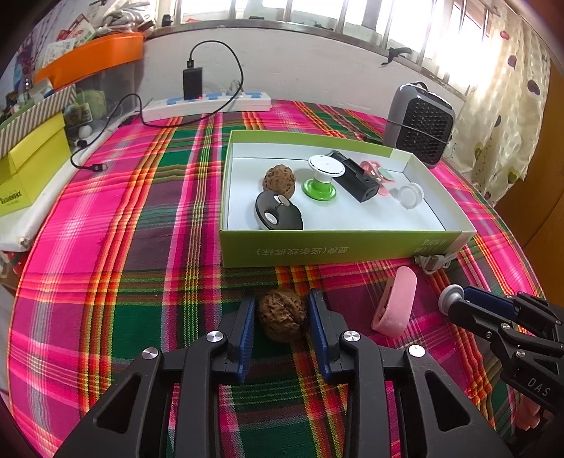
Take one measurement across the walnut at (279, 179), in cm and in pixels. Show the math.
True size ≈ 2.6 cm
Edge pixels: (265, 174), (295, 185)
Size in pixels = sqrt((295 - 265)^2 + (185 - 174)^2) = 32 px
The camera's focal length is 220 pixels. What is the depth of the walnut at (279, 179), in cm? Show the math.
Distance = focal length * true size / size in pixels = 220 * 2.6 / 32 = 17.9 cm
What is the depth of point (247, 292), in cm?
13.1
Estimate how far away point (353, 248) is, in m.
0.139
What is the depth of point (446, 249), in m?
0.168
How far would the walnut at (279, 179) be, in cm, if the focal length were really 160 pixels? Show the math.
Distance = focal length * true size / size in pixels = 160 * 2.6 / 32 = 13.0 cm
